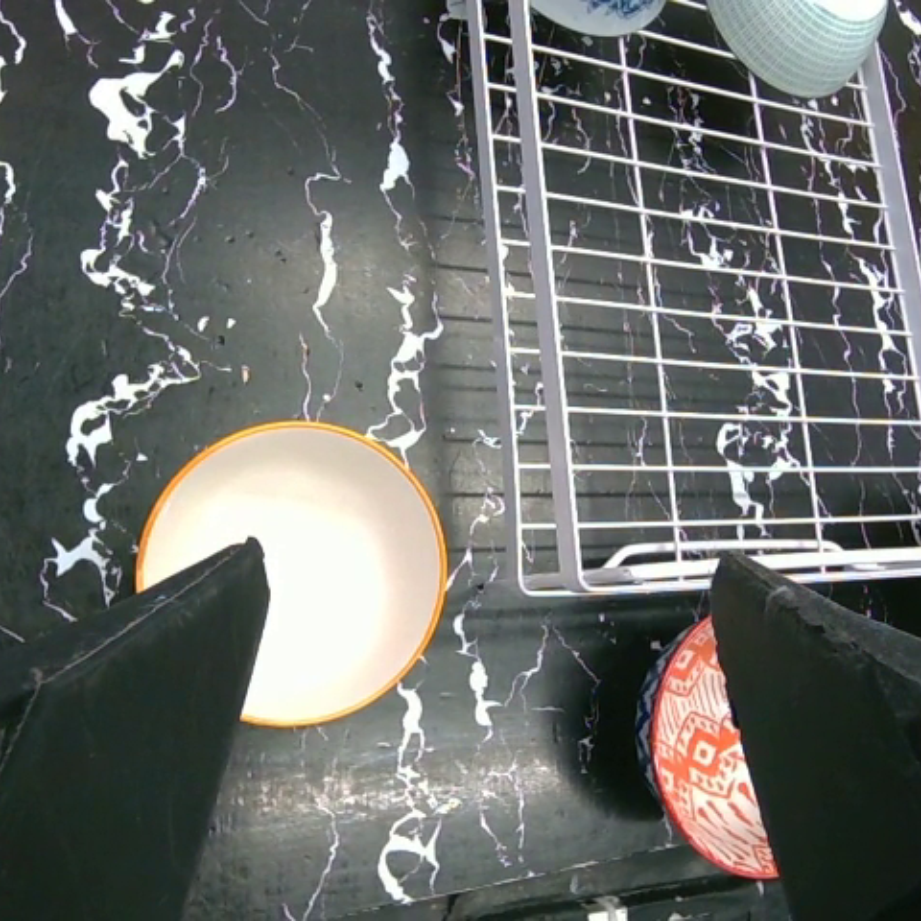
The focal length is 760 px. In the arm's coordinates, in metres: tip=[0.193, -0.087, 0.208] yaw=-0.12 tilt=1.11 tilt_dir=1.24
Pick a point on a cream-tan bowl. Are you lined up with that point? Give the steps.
Cream-tan bowl: pixel (344, 522)
Spot straight below the gripper: (334, 588)
Offset right in the picture ≈ 0.003 m
Offset up in the picture ≈ 0.028 m
Picture right, in the arm's axes = (cos(yaw), sin(yaw)) = (cos(-0.12), sin(-0.12)) = (0.993, -0.120)
Picture up, in the arm's axes = (-sin(yaw), cos(yaw)) = (0.120, 0.993)
Move = offset right · picture right + offset up · picture up = 0.003 · (0.993, -0.120) + 0.028 · (0.120, 0.993) = (0.006, 0.027) m
Target = tip + move = (0.193, -0.087) + (0.006, 0.027) = (0.199, -0.060) m
Distance to move = √(0.006² + 0.027²) = 0.028 m
Lined up (within 0.02 m)? 0.028 ≥ 0.02, so no
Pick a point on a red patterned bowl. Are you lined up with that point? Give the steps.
Red patterned bowl: pixel (703, 781)
Spot straight below the gripper: (334, 588)
Offset right in the picture ≈ 0.182 m
Offset up in the picture ≈ -0.090 m
Picture right, in the arm's axes = (cos(yaw), sin(yaw)) = (cos(-0.12), sin(-0.12)) = (0.993, -0.120)
Picture up, in the arm's axes = (-sin(yaw), cos(yaw)) = (0.120, 0.993)
Move = offset right · picture right + offset up · picture up = 0.182 · (0.993, -0.120) + (-0.090) · (0.120, 0.993) = (0.170, -0.111) m
Target = tip + move = (0.193, -0.087) + (0.170, -0.111) = (0.363, -0.198) m
Distance to move = √(0.170² + (-0.111)²) = 0.203 m
Lined up (within 0.02 m)? 0.203 ≥ 0.02, so no
